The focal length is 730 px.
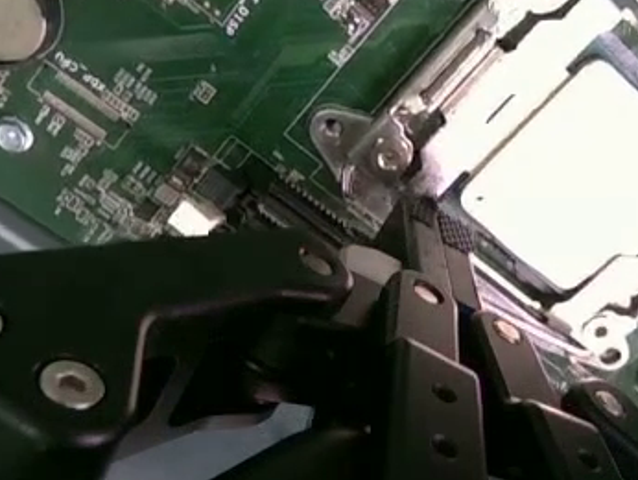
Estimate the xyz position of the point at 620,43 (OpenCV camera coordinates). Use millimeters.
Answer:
(61, -40, 146)

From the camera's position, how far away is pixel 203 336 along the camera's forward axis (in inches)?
3.84

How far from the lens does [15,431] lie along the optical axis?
68 millimetres

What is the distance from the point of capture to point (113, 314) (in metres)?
0.09

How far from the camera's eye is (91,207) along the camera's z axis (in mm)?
174

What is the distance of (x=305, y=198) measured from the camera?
168 mm

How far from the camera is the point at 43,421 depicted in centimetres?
6.8

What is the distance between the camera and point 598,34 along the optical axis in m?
0.14

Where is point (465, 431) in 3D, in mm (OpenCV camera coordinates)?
(18, 23, 87)

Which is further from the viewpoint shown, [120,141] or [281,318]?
[120,141]

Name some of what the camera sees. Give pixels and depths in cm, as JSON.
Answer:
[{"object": "silver cpu cover", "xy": [491, 30], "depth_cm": 14.3}]

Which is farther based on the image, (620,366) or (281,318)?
(620,366)

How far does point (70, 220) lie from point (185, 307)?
0.09 metres

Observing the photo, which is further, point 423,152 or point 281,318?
point 423,152

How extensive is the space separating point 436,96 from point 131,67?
64mm

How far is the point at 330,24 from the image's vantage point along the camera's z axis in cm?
15.1

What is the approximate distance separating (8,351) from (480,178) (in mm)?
108

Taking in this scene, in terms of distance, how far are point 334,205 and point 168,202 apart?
0.04 meters
